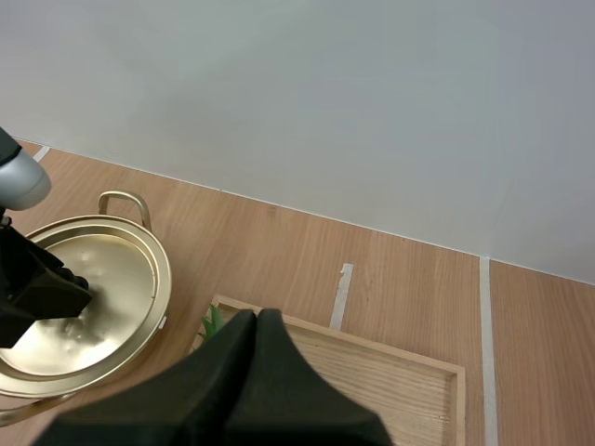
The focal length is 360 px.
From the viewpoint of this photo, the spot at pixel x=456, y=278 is 0.430 meters away.
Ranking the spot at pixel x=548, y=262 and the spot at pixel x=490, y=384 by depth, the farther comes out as the spot at pixel x=548, y=262.
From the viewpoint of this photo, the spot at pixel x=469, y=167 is 0.337 meters away.
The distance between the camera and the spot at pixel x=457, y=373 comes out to 0.345 meters.
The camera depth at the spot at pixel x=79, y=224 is 0.357 meters.
